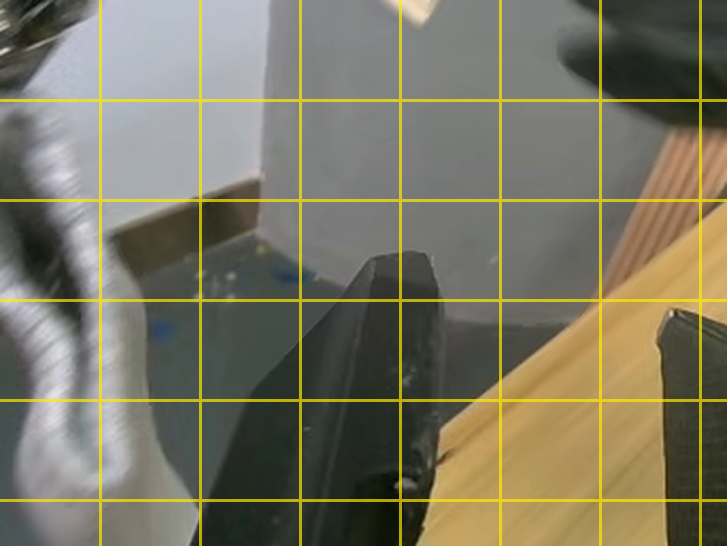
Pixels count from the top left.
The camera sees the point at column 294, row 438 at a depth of 67 millimetres.
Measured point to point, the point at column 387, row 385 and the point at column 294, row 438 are 9 millimetres apart.
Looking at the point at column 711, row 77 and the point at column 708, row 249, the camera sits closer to the point at column 711, row 77.
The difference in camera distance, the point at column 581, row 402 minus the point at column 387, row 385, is 300 millimetres.
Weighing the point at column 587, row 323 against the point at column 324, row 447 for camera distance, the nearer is the point at column 324, row 447.
